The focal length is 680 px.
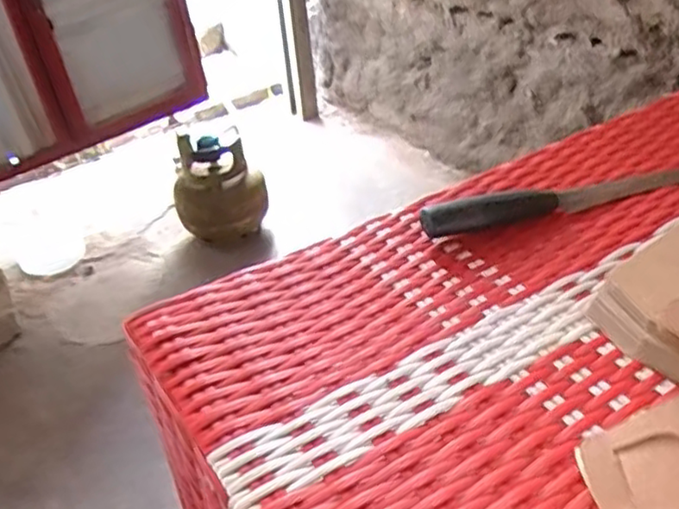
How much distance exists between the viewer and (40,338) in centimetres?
153.0

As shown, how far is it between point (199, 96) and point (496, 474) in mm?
1599

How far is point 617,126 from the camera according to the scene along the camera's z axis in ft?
2.080

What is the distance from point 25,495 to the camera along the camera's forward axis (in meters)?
1.245

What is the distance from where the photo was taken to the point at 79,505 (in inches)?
47.75

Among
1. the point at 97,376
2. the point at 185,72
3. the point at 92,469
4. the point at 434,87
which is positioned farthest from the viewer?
the point at 434,87

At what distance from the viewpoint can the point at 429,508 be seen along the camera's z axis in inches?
12.54

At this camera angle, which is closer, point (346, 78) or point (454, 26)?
point (454, 26)

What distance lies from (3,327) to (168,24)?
0.820 m

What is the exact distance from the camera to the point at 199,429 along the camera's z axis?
369 millimetres

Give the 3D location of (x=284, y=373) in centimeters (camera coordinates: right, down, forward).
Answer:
(-3.2, 7.0, 39.9)

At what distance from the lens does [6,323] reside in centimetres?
149.2

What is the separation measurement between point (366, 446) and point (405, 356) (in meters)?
0.072

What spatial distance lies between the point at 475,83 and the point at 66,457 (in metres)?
1.452

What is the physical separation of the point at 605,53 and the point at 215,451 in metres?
1.509

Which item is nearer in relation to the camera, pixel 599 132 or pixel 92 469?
pixel 599 132

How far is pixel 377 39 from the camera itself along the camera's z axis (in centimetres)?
233.9

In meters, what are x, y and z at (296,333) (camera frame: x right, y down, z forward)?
(-0.027, 0.050, 0.428)

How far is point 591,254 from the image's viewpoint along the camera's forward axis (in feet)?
1.573

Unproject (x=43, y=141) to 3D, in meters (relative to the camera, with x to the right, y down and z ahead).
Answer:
(-0.757, -0.288, 1.762)

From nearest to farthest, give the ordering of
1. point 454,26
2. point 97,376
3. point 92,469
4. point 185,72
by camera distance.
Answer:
point 92,469, point 97,376, point 185,72, point 454,26

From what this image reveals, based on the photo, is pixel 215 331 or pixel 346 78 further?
pixel 346 78

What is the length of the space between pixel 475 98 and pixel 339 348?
1650mm
